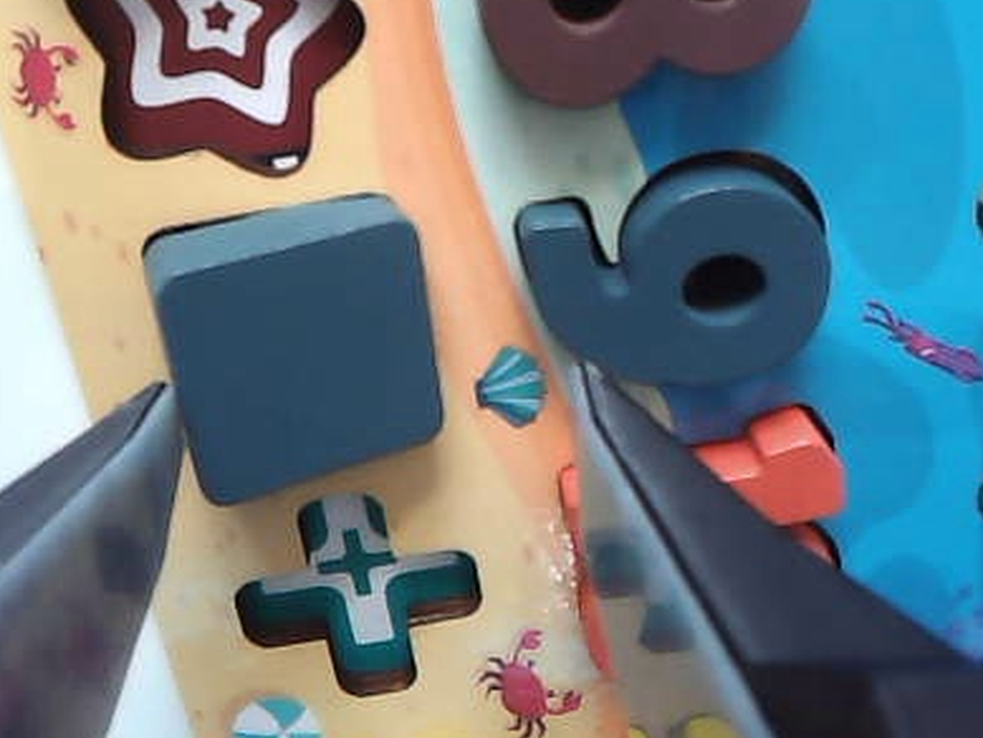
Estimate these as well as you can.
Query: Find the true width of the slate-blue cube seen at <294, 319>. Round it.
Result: 0.03 metres
